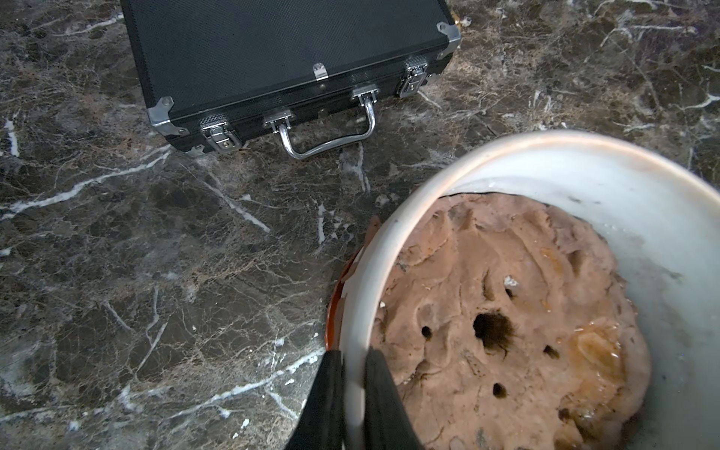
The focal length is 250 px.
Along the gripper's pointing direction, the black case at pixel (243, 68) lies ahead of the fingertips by 19.3 cm.
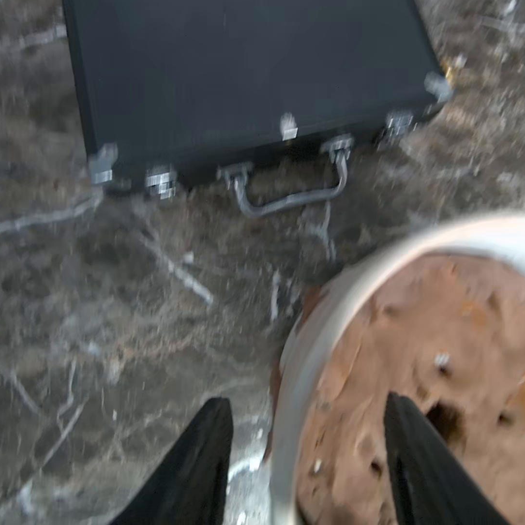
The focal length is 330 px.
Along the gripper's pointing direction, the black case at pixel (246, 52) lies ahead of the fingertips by 23.6 cm.
